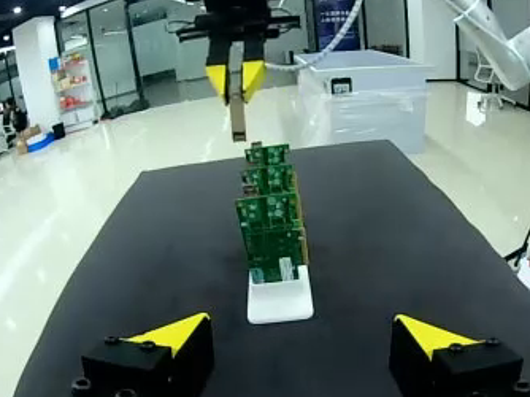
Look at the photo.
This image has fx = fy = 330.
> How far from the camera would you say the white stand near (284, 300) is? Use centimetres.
40.0 cm
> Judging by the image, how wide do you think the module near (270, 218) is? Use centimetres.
6.6 cm
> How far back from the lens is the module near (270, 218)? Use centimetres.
35.1 cm
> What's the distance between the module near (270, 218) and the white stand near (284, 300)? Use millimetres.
118 mm
